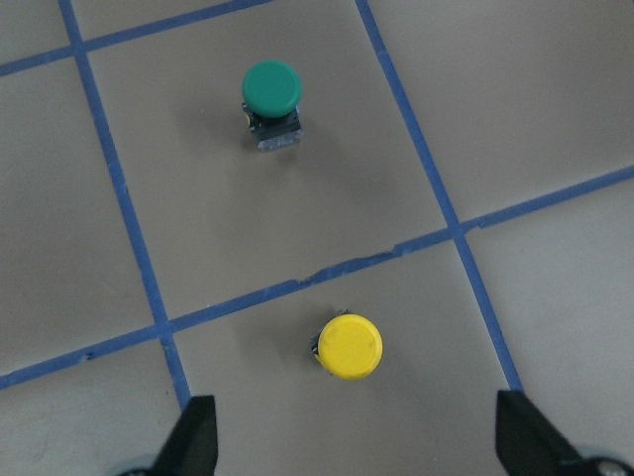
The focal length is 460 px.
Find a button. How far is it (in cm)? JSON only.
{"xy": [350, 345], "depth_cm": 27.5}
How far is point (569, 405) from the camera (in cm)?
35.2
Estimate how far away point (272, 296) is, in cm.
35.3
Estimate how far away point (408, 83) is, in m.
0.39
